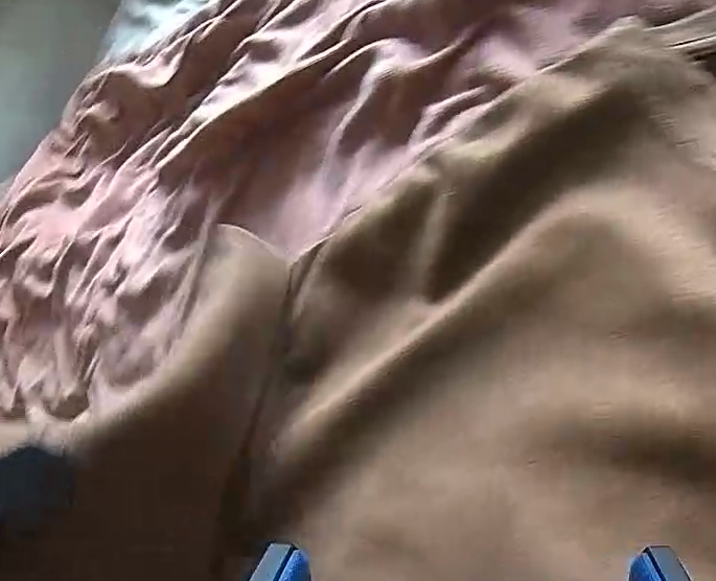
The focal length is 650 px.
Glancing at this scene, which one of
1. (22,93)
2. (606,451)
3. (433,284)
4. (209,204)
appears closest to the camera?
(606,451)

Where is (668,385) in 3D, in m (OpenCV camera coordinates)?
(0.073, 0.021, 0.144)

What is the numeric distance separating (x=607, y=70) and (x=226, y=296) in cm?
14.8

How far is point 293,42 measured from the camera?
51.8 cm

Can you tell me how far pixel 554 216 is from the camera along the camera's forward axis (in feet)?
0.650

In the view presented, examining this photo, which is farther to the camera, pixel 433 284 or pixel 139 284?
pixel 139 284

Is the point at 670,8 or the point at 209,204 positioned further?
the point at 209,204

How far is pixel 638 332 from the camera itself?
0.157 metres

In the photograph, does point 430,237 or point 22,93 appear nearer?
point 430,237

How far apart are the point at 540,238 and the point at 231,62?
509mm

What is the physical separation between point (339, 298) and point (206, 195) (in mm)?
202

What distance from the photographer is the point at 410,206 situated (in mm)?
252

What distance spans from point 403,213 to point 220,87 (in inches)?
16.25

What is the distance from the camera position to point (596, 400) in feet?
0.515

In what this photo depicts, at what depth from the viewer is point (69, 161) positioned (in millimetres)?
826

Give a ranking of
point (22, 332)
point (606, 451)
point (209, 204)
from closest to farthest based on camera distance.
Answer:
point (606, 451), point (209, 204), point (22, 332)

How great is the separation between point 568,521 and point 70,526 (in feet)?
0.507

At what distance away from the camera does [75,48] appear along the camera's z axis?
123.0cm

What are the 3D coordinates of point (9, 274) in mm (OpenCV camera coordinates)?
(-400, -32, 687)

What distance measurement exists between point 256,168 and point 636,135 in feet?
0.837

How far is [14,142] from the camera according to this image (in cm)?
113.4

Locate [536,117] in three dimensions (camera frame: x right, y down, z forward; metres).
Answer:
(0.060, -0.061, 0.220)

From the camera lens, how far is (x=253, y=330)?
0.756ft
